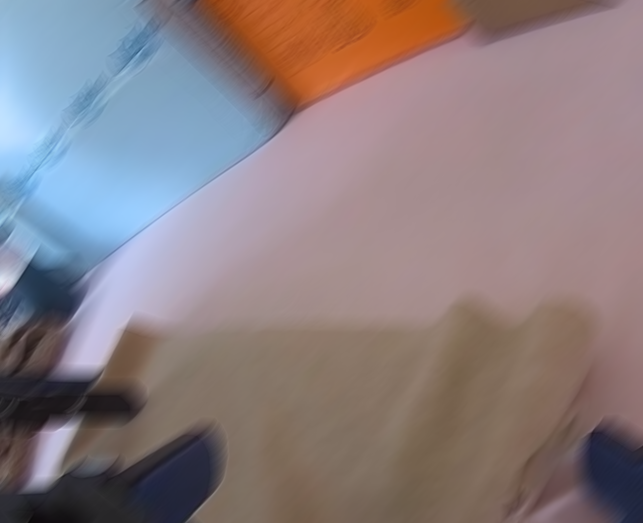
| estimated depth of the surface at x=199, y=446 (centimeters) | 12 |
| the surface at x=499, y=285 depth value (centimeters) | 20 |
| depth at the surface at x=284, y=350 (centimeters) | 24 |
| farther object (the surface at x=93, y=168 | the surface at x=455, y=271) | surface at x=93, y=168 |
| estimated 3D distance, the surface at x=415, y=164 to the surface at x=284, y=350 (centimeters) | 12 |
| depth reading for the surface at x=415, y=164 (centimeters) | 30 |
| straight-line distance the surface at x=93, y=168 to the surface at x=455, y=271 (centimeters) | 46 |
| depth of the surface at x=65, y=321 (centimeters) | 63 |
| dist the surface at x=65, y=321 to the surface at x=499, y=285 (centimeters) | 57 |
